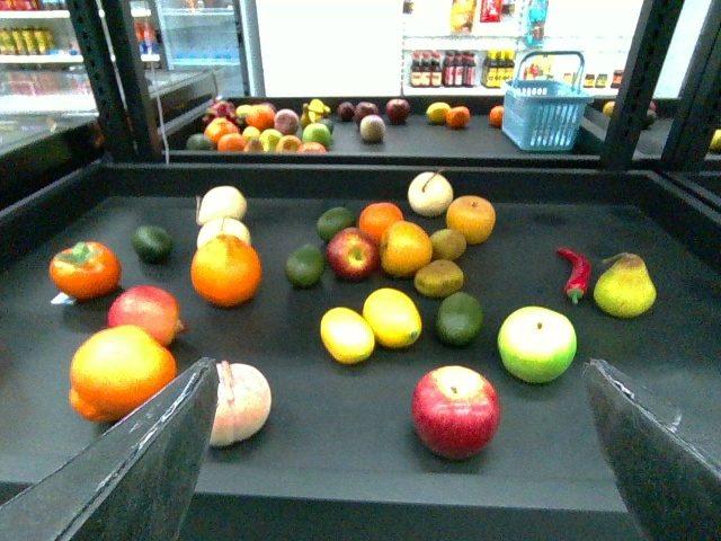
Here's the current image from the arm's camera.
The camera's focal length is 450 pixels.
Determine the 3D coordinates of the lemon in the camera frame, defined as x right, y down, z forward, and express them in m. (0.040, 0.052, 0.568)
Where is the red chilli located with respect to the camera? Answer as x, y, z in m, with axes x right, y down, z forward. (0.339, -0.004, 0.707)
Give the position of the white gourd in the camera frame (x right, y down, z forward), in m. (-0.113, 0.120, 0.423)
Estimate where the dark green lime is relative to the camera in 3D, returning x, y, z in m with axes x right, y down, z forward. (0.125, 0.055, 0.572)
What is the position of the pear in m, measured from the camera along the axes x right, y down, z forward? (0.368, 0.014, 0.622)
